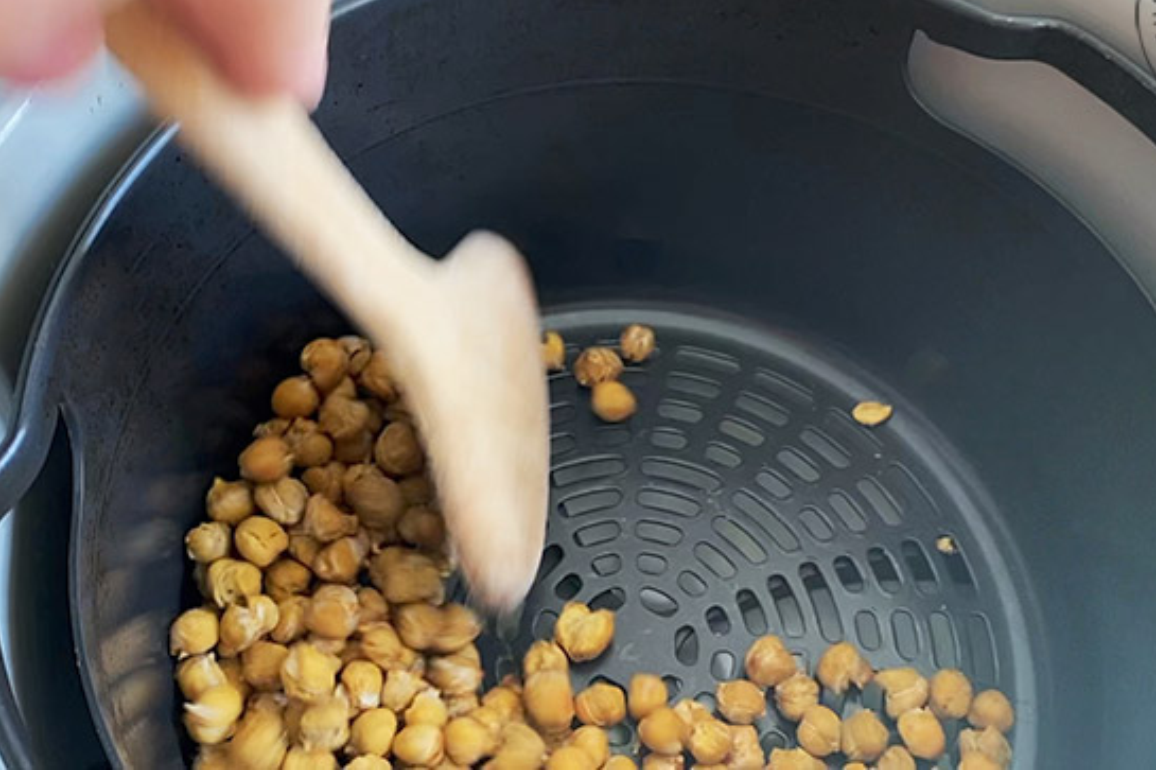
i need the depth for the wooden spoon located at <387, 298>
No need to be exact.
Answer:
Looks like 54 cm.
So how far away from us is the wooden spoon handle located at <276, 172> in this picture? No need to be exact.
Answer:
Somewhere near 50 cm.
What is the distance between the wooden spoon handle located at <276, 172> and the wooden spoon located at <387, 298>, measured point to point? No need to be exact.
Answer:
Looks like 5 cm.
